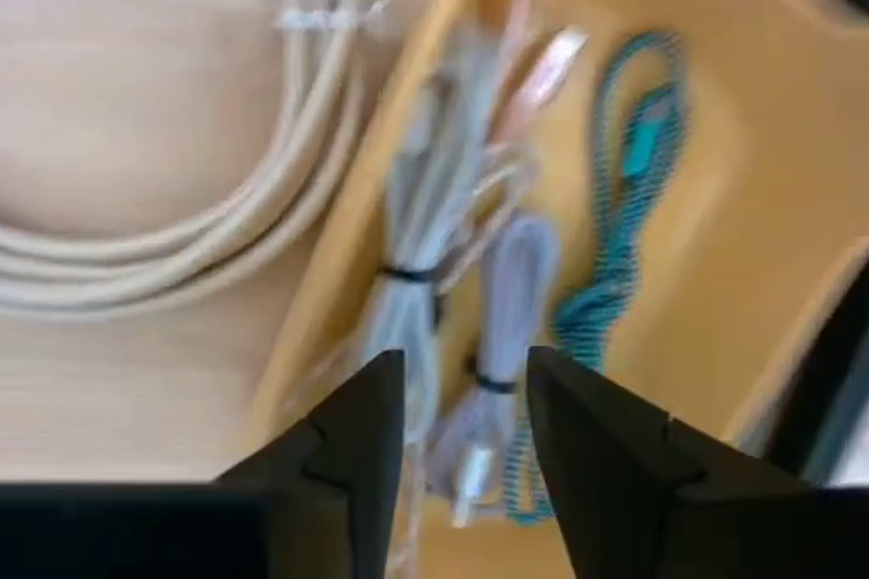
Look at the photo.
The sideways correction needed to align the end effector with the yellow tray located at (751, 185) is 10 centimeters to the right.
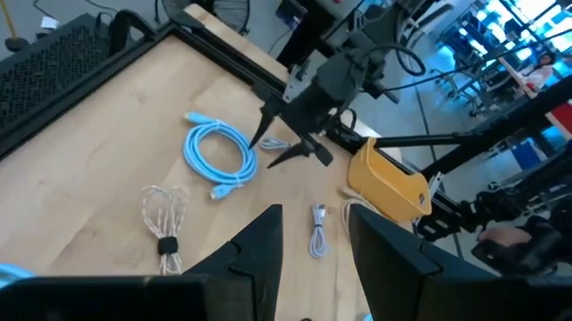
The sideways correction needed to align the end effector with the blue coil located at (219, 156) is 13 centimeters to the left.
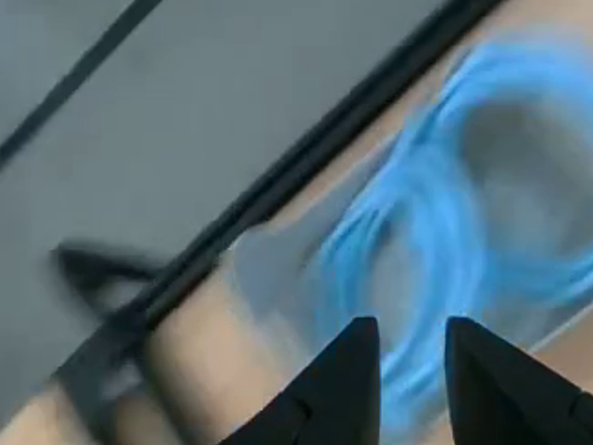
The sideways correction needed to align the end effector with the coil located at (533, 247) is 9 centimeters to the right.
